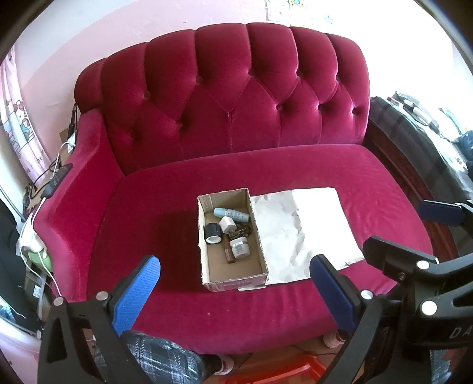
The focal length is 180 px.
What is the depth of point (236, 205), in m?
0.463
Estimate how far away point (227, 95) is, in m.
0.529
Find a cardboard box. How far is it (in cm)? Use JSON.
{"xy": [237, 200], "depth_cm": 45.2}
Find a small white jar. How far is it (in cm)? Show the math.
Position in the image: (240, 248)
Edges: (237, 238), (243, 257)
Size in the image = √((243 − 237)² + (257 − 238)²) = 20 px
Actual size ≈ 4.1 cm
Depth = focal length × actual size / size in the image = 180 × 4.1 / 20 = 36.9 cm
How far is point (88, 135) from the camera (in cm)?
45.0
